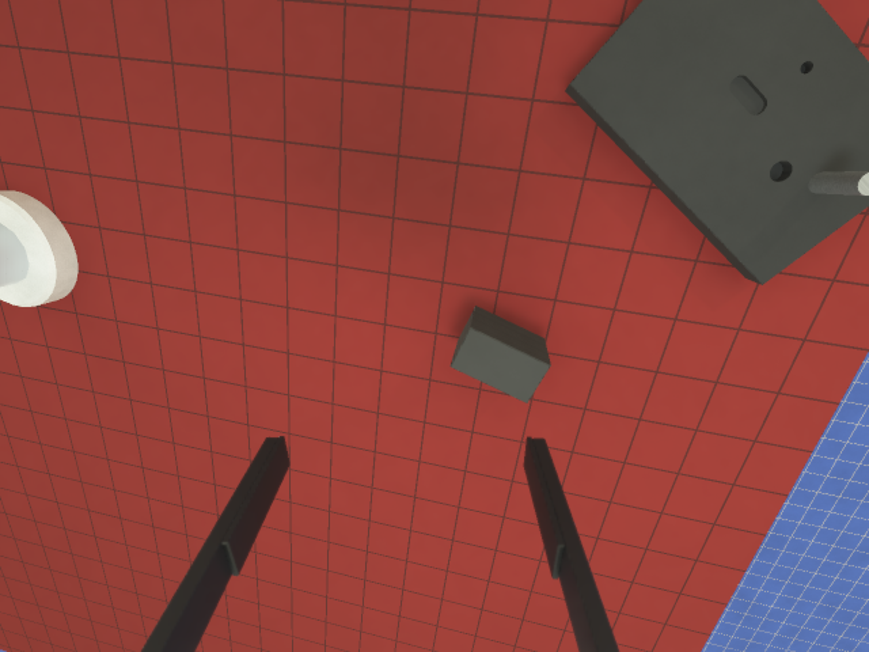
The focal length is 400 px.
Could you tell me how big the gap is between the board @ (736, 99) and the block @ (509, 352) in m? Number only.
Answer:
0.112
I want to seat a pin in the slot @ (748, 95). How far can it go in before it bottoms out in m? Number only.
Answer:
0.003
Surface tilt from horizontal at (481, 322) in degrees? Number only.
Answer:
90
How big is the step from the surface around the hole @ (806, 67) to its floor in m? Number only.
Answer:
0.006
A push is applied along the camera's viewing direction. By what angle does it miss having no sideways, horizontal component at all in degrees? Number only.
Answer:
22
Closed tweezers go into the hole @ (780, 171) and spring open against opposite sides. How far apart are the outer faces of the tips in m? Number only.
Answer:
0.010
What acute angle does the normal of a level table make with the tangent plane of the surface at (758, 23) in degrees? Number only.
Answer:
90
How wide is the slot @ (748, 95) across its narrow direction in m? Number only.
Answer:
0.009
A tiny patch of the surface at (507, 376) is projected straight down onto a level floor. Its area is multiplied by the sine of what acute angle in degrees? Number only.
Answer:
90
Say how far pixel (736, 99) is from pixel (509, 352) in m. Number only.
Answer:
0.172
